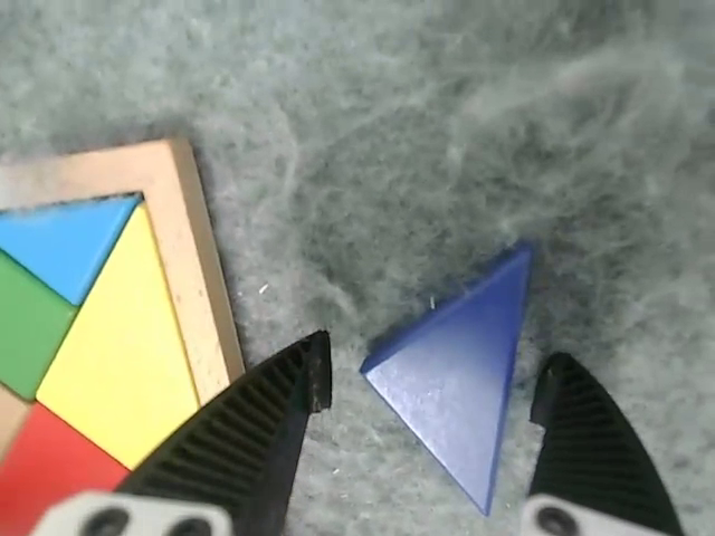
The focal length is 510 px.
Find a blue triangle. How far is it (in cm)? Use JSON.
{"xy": [442, 374], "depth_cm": 12.5}
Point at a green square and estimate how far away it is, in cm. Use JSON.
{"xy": [36, 317], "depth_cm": 14.4}
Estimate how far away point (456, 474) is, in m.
0.132
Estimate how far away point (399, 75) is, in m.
0.110
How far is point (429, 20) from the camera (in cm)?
10.5
